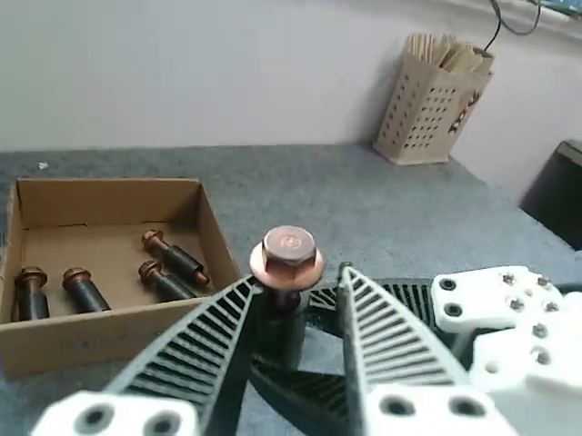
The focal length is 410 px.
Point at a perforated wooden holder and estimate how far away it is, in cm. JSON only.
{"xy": [436, 86], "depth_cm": 59.4}
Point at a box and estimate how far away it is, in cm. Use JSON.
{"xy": [101, 331], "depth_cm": 26.1}
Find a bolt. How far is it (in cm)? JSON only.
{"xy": [288, 255], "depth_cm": 11.4}
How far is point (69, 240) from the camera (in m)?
0.361
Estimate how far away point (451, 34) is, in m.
0.657
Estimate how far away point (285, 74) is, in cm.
55.2
